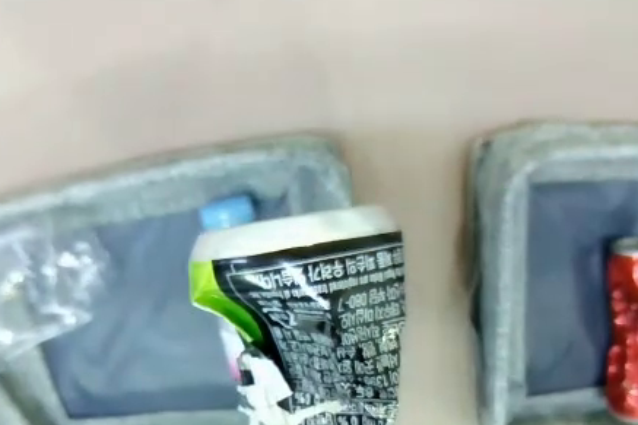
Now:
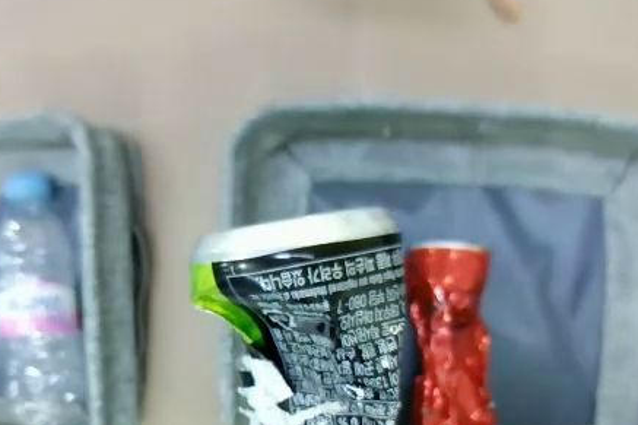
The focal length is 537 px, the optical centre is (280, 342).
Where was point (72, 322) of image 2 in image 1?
hidden
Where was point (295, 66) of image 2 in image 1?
[495, 57]
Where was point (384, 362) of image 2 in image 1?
moved
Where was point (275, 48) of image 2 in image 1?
[472, 37]
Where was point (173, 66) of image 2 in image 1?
[363, 55]
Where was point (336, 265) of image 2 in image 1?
moved
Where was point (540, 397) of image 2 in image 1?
out of view
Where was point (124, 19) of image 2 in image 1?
out of view
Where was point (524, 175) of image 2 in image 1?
out of view
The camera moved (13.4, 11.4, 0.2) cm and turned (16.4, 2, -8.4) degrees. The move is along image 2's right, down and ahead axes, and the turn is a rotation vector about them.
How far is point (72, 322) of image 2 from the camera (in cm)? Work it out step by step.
Match in image 1: hidden, so can't triangulate
Depth ≈ 32.8 cm
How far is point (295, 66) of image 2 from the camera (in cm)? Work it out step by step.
Match in image 1: (495, 57)
Lens distortion: too large to triangulate
Depth ≈ 32.7 cm
